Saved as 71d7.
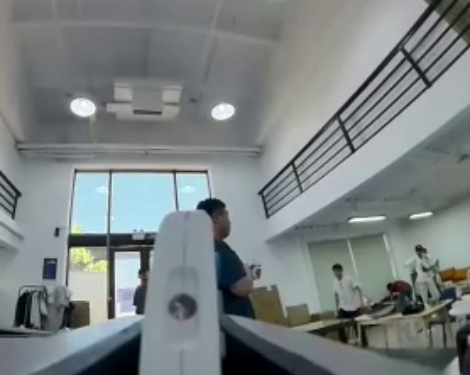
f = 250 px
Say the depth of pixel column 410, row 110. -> 9.4 feet
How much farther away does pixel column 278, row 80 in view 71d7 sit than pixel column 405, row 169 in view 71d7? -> 6.3 feet
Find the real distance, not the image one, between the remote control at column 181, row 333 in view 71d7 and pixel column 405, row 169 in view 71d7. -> 13.9 feet
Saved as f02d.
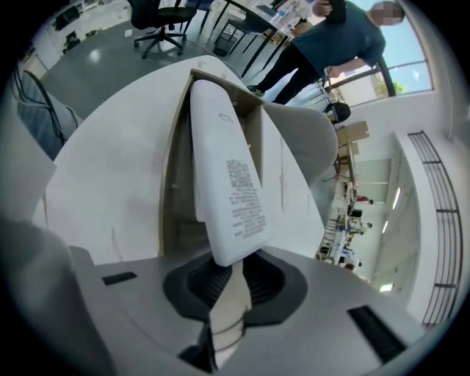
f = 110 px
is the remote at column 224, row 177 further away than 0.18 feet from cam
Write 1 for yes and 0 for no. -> 1
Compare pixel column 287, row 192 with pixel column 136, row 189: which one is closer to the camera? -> pixel column 136, row 189
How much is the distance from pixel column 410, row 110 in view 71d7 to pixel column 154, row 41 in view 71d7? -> 13.7 feet
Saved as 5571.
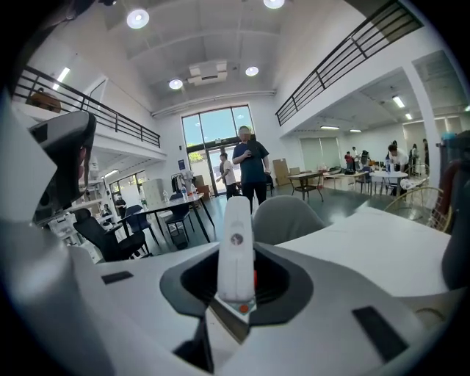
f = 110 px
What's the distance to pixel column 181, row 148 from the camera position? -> 14.8 feet
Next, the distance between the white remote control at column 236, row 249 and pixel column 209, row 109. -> 19.2 feet
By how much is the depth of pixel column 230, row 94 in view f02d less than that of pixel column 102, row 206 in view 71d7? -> 16.1 feet
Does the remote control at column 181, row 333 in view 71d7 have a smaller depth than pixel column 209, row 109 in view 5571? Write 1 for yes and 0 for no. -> 1
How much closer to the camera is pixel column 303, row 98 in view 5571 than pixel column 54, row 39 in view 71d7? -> 2.3 feet
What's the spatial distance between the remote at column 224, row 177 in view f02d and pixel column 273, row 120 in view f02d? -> 1.5 feet
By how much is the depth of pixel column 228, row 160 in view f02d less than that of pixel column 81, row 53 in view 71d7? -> 12.5 feet
